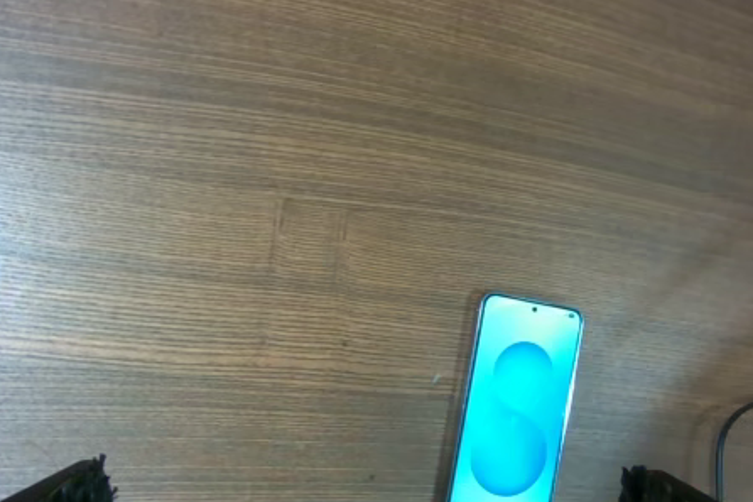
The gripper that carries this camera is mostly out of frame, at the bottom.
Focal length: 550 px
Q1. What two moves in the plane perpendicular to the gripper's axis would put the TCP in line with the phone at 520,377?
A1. 8.8 cm right, 11.6 cm down.

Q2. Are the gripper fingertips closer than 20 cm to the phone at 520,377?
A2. No.

